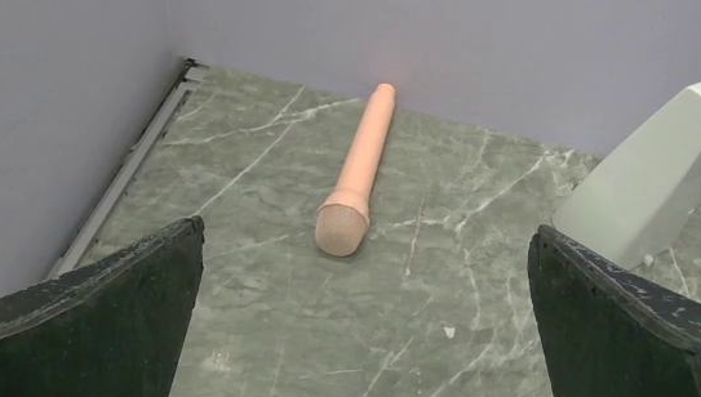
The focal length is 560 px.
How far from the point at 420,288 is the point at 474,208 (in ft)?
0.38

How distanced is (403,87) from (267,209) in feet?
0.72

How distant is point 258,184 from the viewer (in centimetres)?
57.4

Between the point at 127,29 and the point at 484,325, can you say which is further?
the point at 127,29

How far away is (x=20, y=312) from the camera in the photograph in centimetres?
8.8

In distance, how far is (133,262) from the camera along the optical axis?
0.11 m

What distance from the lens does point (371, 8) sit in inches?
22.99

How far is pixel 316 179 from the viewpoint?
0.59 metres

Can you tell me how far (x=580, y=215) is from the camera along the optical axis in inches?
21.29

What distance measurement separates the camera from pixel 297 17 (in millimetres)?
612

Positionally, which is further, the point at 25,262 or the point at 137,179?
the point at 137,179

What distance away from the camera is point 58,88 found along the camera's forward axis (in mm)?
476

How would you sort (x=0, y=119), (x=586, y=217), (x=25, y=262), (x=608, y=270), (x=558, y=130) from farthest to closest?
(x=558, y=130) → (x=586, y=217) → (x=25, y=262) → (x=0, y=119) → (x=608, y=270)

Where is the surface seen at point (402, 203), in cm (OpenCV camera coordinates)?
(5.4, 0.4, 57.8)

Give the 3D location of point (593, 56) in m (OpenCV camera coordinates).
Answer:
(0.256, -0.150, 0.564)

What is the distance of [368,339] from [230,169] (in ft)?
0.75

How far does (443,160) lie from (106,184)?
35.9cm

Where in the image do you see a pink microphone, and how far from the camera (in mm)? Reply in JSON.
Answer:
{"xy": [356, 177], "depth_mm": 543}
